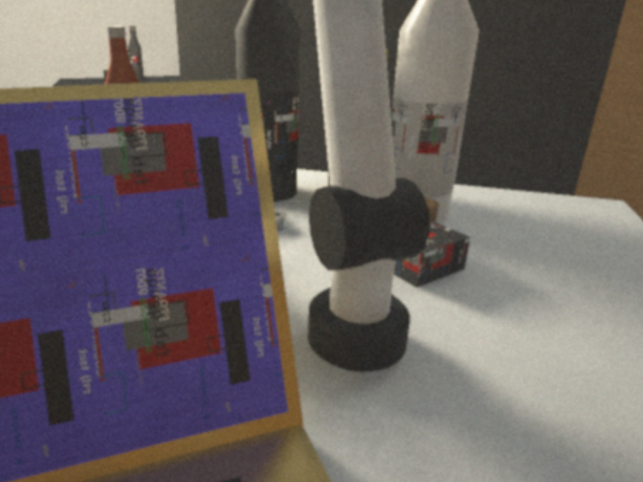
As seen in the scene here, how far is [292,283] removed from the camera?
486 millimetres

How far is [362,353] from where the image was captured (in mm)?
360

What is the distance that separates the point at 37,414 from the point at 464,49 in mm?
531

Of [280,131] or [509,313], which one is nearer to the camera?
[509,313]

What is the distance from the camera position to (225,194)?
29.0 centimetres

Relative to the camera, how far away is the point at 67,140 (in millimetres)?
256

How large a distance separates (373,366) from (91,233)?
0.220m

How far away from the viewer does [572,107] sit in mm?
971

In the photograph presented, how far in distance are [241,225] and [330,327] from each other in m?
0.116

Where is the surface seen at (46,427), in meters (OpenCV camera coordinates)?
(-0.149, 0.101, 0.249)

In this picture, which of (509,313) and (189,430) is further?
(509,313)

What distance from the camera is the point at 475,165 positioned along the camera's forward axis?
3.459 feet

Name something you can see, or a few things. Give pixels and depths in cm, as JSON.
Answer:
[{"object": "bottle", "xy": [434, 84], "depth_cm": 56.0}]

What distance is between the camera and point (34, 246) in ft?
0.815

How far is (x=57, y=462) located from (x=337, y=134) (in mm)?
261

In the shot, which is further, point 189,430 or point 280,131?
point 280,131

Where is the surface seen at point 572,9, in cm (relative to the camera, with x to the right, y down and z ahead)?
(44.7, -41.8, 90.5)

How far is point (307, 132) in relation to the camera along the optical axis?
3.621 ft
